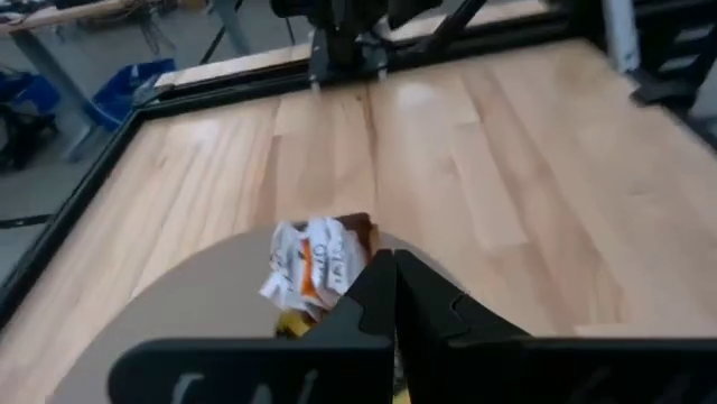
Which is further off, the point at <214, 53> or the point at <514, 191>? -> the point at <214, 53>
What's the straight distance from the point at <252, 189> over to the point at <214, 53>? -> 2.89 m
what depth is the point at <68, 161> at -> 2.20 m
Say which is more distant from the camera: the point at <83, 60> or the point at <252, 189>. -> the point at <83, 60>
If you measured from the camera, would the point at <155, 255> or the point at <37, 177> be closer? -> the point at <155, 255>
How far would I have to move to get from the point at <37, 177> to the point at <68, 161> in a straight line? -> 0.19 m
